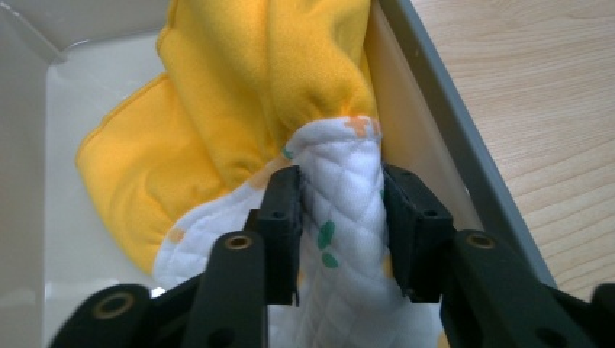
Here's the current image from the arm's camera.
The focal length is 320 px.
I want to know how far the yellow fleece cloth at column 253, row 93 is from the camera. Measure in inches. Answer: 3.9 inches
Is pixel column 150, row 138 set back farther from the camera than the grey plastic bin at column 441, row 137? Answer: Yes
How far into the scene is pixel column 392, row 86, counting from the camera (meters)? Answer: 0.123 meters
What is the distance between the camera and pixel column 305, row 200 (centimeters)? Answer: 8.7 centimeters
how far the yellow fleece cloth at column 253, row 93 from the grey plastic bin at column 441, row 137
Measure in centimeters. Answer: 6.3 centimeters
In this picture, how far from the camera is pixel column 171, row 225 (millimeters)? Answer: 134 millimeters
